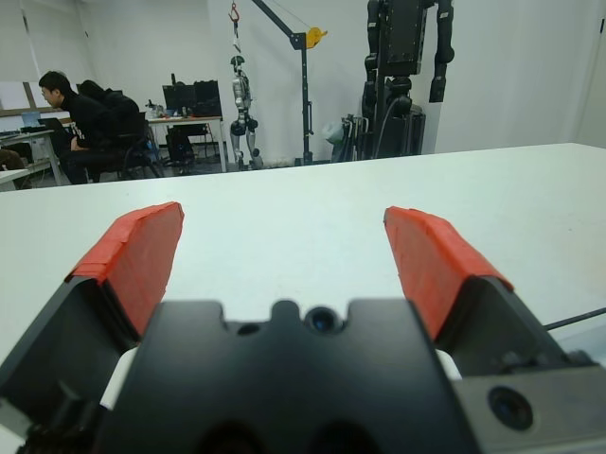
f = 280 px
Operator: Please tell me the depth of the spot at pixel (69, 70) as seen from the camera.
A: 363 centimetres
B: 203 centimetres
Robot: A
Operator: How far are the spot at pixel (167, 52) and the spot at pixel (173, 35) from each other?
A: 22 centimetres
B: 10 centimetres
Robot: A
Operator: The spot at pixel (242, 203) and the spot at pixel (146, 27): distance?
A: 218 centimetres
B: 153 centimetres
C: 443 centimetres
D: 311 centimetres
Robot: C
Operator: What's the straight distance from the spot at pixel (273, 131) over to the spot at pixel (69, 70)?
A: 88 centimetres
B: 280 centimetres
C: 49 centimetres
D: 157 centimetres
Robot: B
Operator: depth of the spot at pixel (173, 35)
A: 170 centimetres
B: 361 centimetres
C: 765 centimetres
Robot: B
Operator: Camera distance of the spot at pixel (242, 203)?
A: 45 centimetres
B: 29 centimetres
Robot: A
